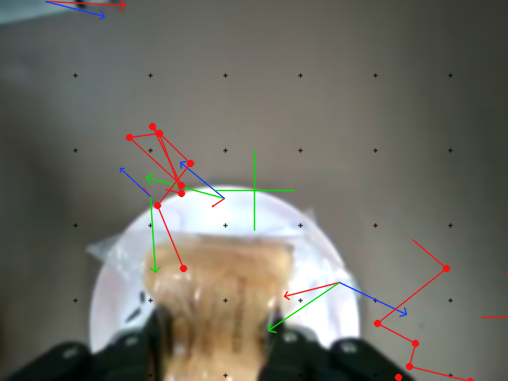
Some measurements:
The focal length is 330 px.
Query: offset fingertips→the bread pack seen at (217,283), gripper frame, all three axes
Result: left: 0.1 cm; up: 1.3 cm; back: 0.4 cm
